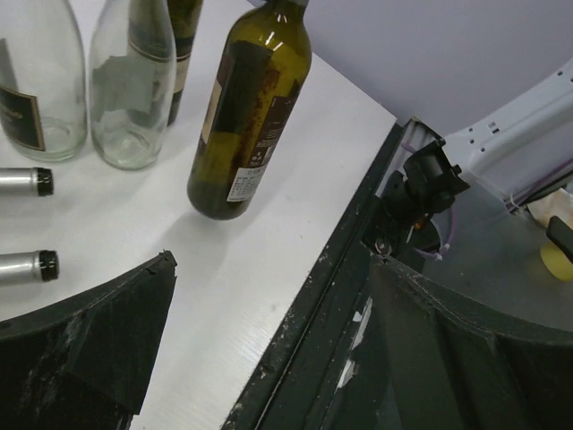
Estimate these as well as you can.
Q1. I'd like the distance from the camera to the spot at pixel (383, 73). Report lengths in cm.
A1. about 76.2 centimeters

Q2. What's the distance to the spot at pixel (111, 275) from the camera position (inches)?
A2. about 14.7 inches

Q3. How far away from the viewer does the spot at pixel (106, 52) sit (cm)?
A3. about 31.8 centimeters

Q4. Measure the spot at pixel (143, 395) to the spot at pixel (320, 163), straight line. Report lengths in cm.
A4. about 51.5 centimeters

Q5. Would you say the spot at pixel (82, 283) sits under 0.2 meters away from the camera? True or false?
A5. false

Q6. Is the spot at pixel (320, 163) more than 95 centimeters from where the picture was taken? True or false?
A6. false

